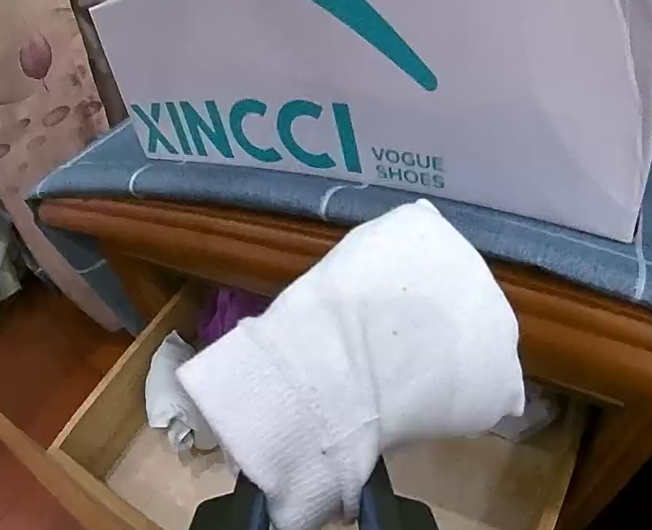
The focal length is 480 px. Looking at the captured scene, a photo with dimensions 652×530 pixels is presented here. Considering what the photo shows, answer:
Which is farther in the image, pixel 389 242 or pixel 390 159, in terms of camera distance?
pixel 390 159

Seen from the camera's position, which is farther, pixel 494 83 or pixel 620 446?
pixel 620 446

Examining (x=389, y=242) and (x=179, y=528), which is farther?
(x=179, y=528)

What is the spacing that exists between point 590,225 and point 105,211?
0.27 meters

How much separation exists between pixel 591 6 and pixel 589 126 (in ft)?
0.14

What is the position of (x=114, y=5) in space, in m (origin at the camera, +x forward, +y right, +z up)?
(0.215, -0.112, 0.146)

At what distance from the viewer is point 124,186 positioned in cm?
25.7

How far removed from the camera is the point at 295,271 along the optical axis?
20.8 cm

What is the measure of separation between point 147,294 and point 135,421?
0.387ft

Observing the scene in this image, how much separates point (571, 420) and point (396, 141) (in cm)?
21.9

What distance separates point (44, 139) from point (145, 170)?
1.915 feet

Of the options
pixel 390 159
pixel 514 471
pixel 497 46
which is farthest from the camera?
pixel 514 471

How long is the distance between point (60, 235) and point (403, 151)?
311 millimetres

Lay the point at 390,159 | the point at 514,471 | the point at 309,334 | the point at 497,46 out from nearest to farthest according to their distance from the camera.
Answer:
1. the point at 309,334
2. the point at 497,46
3. the point at 390,159
4. the point at 514,471

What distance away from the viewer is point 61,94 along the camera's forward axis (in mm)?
661

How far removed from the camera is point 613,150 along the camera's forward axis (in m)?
0.15

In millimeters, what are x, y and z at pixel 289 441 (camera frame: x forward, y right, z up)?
(98, -8, -38)

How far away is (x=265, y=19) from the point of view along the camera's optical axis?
184 mm

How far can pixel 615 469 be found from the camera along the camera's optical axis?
22.6 cm

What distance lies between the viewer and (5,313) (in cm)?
103.9

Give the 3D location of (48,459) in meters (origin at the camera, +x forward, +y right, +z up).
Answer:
(0.290, -0.208, -0.139)

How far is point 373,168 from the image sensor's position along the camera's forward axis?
212 mm

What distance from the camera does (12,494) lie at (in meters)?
0.64
